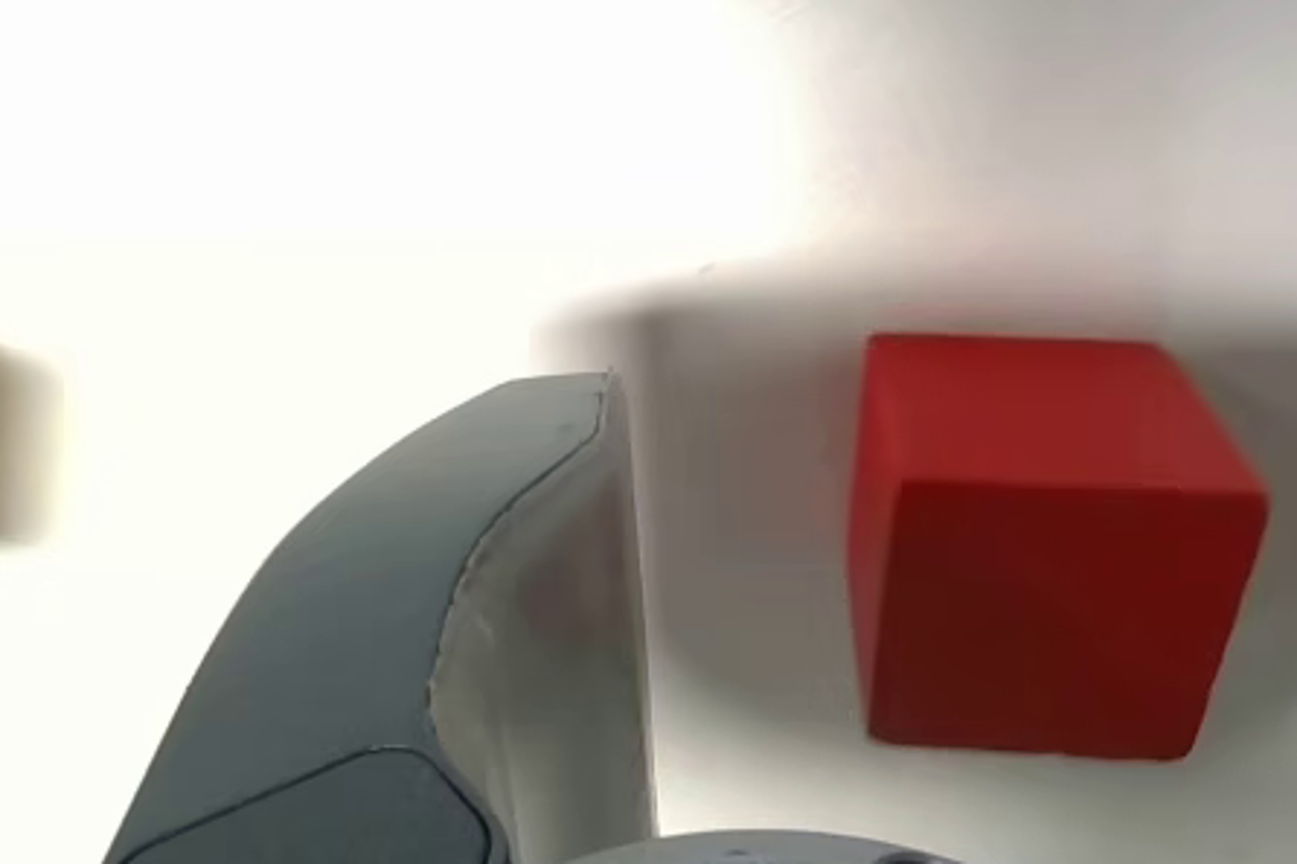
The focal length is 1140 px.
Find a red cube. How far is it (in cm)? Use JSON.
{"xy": [1045, 545], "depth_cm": 12.7}
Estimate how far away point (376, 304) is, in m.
0.163
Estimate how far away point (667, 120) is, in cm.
14.5
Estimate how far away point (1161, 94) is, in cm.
13.7
